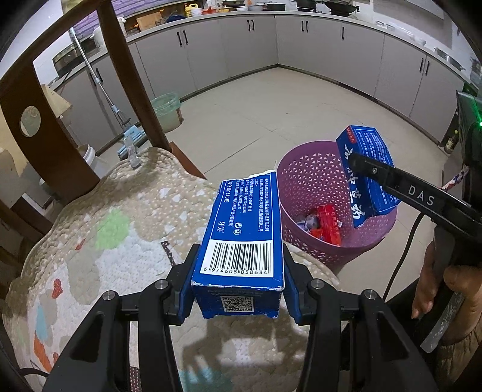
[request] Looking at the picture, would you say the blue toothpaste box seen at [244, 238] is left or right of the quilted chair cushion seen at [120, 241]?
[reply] right
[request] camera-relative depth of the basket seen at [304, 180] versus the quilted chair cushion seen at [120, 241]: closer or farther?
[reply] farther
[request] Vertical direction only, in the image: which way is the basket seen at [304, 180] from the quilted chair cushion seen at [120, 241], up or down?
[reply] up
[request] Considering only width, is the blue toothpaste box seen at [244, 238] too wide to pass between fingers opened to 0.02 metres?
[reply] Yes.
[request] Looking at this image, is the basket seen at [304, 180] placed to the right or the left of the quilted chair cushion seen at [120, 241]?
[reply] right
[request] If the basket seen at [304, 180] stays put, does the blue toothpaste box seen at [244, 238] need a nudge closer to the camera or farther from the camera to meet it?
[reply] farther
